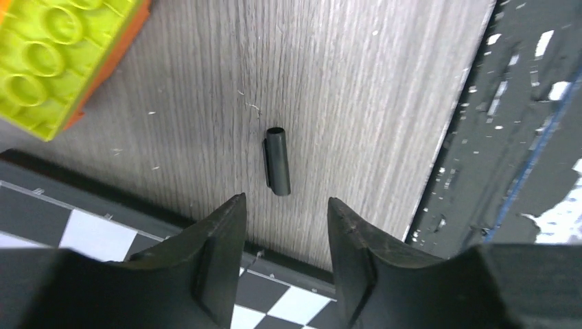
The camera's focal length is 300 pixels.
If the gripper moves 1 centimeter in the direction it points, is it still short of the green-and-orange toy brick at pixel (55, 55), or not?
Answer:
yes
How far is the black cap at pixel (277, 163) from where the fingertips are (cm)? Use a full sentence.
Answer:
Distance from the claw tips to the black cap at pixel (277, 163) is estimated at 3.0 centimeters.
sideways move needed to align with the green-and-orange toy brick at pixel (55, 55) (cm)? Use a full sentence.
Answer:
With respect to the gripper tips, the lateral displacement of the green-and-orange toy brick at pixel (55, 55) is 8.7 centimeters left.
